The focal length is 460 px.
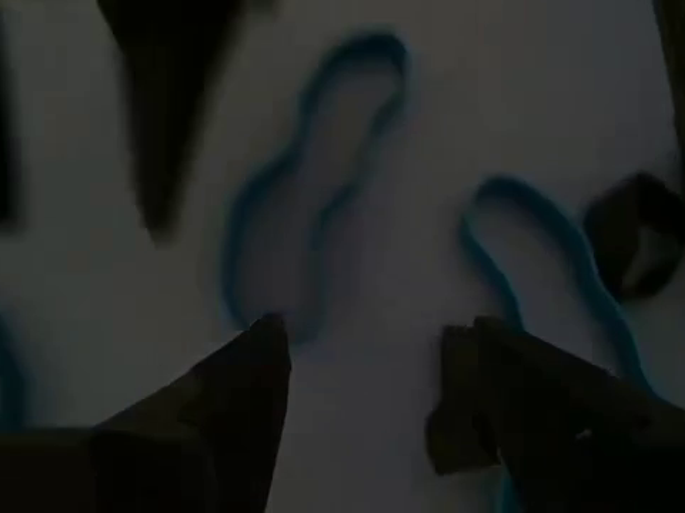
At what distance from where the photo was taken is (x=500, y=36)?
228mm

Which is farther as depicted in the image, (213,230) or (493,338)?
(213,230)

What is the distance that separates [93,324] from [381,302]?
12.3 centimetres

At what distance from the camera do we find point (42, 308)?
20.0 centimetres

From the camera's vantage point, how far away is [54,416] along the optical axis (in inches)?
7.33

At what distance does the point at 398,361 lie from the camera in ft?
0.608

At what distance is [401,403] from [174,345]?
0.315ft

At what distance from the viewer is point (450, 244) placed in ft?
0.650

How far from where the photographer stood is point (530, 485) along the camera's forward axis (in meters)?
0.081

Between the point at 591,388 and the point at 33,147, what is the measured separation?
0.837 feet

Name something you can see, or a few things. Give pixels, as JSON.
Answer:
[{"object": "black band", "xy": [634, 235]}]

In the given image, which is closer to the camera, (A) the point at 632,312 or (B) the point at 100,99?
(A) the point at 632,312

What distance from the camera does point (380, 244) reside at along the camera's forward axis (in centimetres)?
20.0

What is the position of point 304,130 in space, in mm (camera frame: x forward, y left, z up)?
(217, 18, 59)

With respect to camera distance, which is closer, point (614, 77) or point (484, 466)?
point (484, 466)

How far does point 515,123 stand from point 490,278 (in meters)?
0.077

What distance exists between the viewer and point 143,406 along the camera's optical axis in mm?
64

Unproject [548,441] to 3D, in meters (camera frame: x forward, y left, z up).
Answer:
(0.075, -0.034, -0.030)
